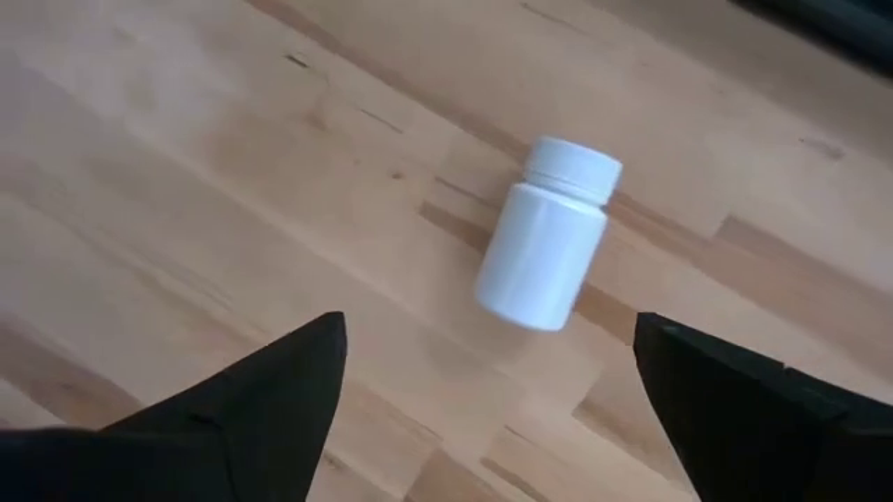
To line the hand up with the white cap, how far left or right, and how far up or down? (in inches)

Move 1.2 in right and 1.0 in up to align with the white cap.

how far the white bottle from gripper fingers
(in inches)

Approximately 2.7 in.

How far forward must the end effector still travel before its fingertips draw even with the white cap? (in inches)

Roughly 2.6 in ahead of the tips.

